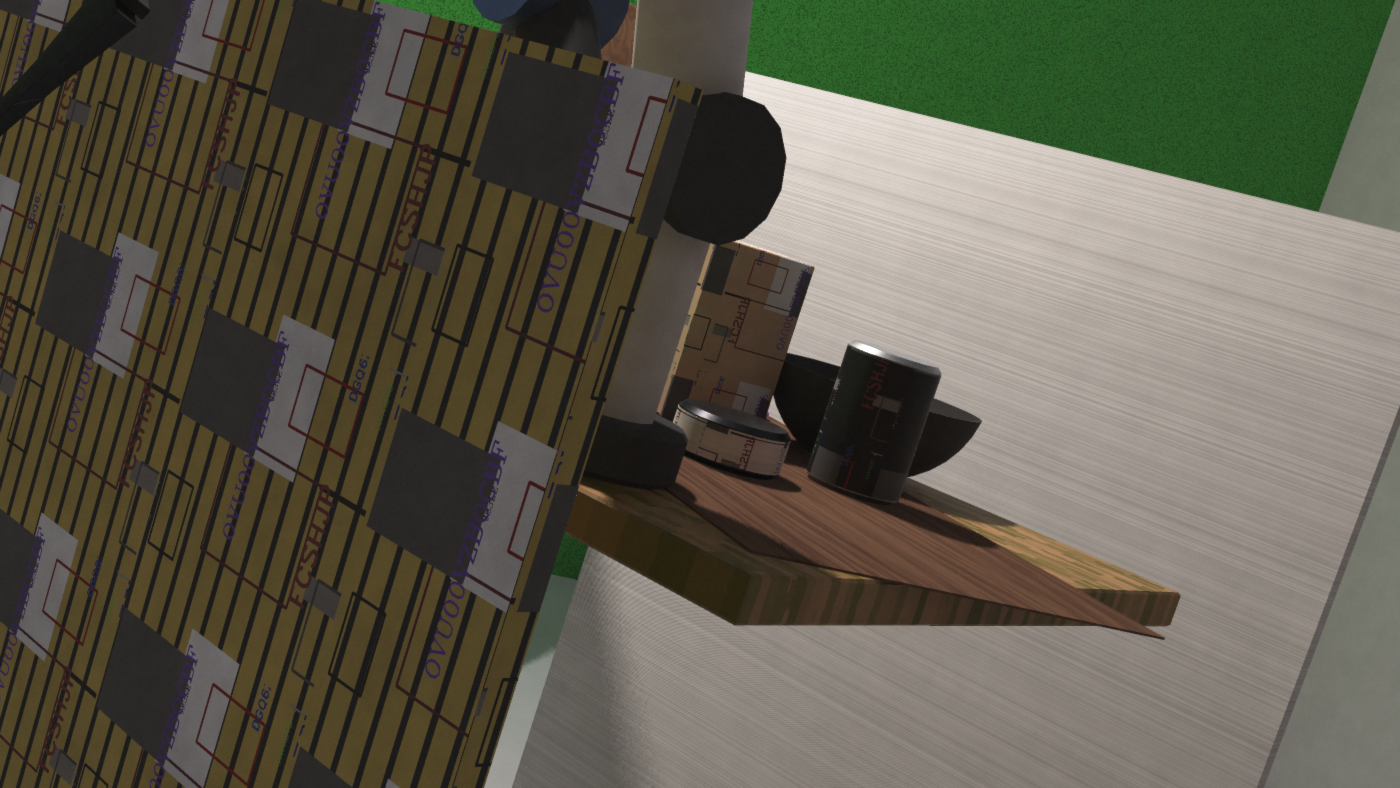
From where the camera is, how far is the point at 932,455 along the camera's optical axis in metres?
1.33

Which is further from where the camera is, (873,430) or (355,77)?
(873,430)

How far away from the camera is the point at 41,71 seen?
0.72 metres

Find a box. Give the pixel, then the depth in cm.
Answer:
[737, 329], 131.0 cm

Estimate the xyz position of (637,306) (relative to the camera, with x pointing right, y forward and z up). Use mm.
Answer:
(-37, 964, 52)

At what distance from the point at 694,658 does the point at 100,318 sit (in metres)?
1.14

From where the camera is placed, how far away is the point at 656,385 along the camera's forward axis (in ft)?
3.23

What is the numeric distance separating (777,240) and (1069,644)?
602 millimetres

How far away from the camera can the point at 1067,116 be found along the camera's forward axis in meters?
4.38

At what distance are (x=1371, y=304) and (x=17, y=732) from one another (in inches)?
47.03

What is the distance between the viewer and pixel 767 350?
1.32 meters

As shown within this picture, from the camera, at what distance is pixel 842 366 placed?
1.22 m

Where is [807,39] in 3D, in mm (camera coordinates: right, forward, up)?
(271, 4079, 892)

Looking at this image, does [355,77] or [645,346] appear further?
[645,346]

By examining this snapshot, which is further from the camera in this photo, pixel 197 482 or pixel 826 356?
pixel 826 356

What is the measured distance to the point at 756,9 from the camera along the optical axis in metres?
4.02

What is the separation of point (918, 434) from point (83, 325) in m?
0.59

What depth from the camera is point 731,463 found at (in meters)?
1.13
